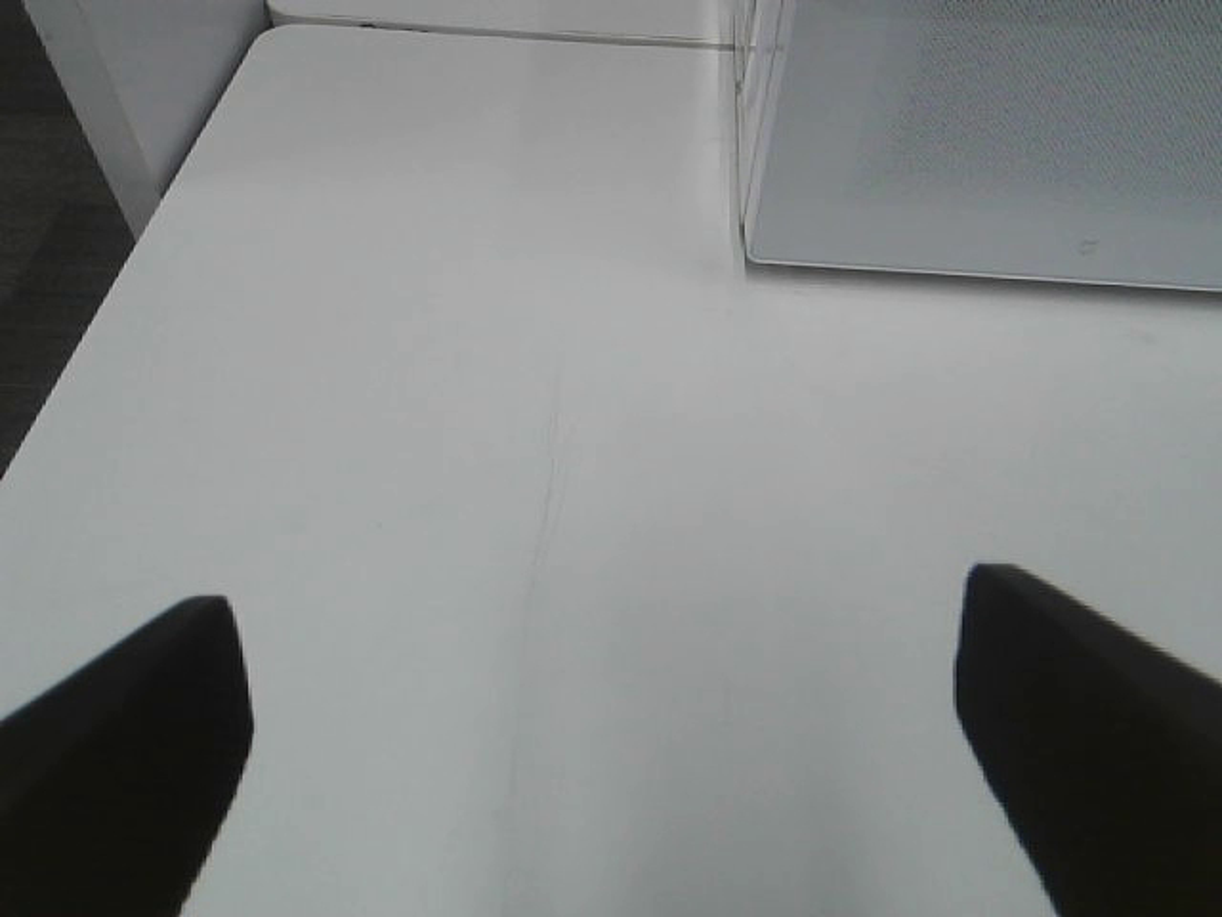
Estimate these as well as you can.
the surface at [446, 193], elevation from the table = 0.000 meters
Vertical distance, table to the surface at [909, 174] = 0.076 meters
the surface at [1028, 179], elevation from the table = 0.076 meters
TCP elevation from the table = 0.248 meters
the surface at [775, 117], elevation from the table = 0.103 meters
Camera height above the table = 0.361 meters
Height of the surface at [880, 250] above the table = 0.026 meters
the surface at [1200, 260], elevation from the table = 0.031 meters
